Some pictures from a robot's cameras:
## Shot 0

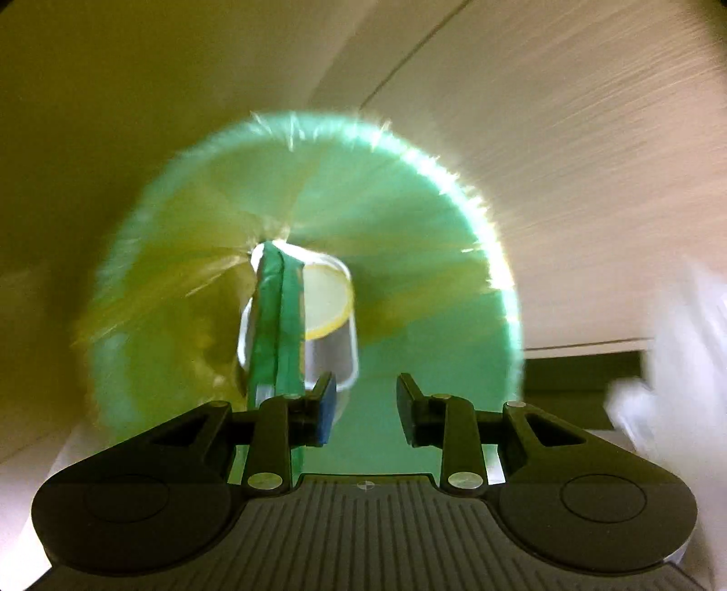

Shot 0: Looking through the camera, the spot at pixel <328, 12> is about 13.6 centimeters away.
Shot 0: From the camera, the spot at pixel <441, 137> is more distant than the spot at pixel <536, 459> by 19.6 centimeters.
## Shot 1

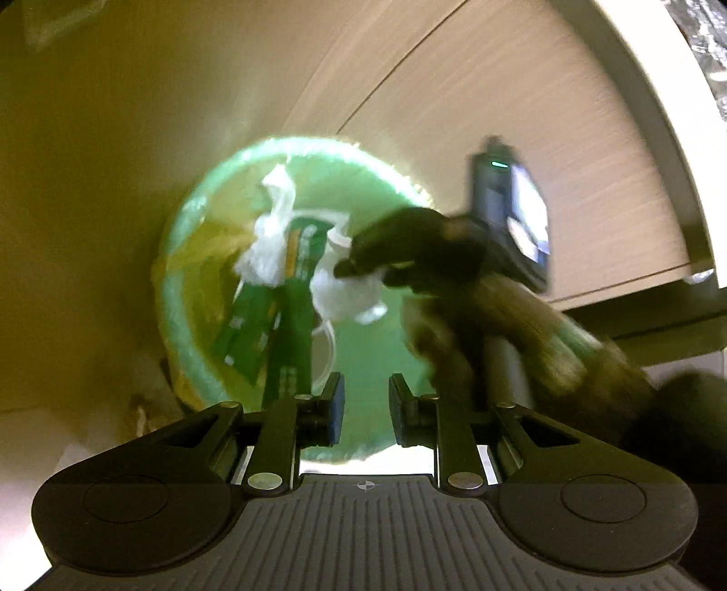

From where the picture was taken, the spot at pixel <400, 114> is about 30.3 centimeters away.
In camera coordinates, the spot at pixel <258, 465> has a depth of 6.4 centimeters.
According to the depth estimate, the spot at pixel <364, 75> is 27.0 centimeters from the camera.
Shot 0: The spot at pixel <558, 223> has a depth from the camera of 25.2 centimeters.
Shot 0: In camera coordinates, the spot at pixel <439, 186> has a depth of 27.8 centimeters.
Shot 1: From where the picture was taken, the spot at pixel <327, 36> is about 17.3 centimeters away.
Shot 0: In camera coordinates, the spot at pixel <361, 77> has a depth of 22.6 centimeters.
